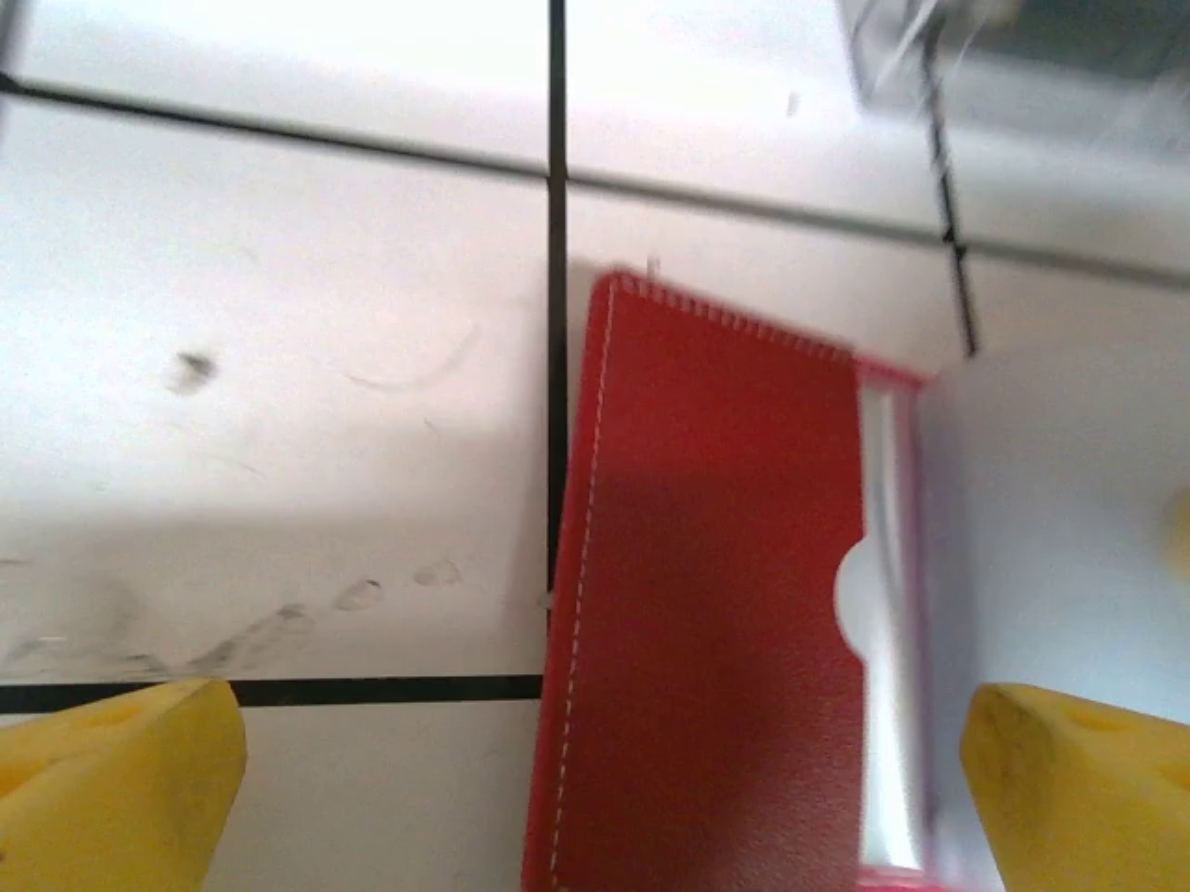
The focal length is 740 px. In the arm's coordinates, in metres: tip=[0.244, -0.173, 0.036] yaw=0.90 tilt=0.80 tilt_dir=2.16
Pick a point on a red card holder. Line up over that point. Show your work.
Red card holder: pixel (700, 766)
Spot straight below the gripper: (565, 711)
Offset right in the picture ≈ 0.022 m
Offset up in the picture ≈ -0.009 m
Picture right, in the arm's axes = (cos(yaw), sin(yaw)) = (cos(0.90), sin(0.90)) = (0.622, 0.783)
Picture up, in the arm's axes = (-sin(yaw), cos(yaw)) = (-0.783, 0.622)
Move = offset right × picture right + offset up × picture up = 0.022 × (0.622, 0.783) + (-0.009) × (-0.783, 0.622) = (0.021, 0.012) m
New position = tip + move = (0.244, -0.173) + (0.021, 0.012) = (0.265, -0.161) m
Length of the move = √(0.021² + 0.012²) = 0.024 m
Already lined up (within 0.02 m)? 0.024 ≥ 0.02, so no
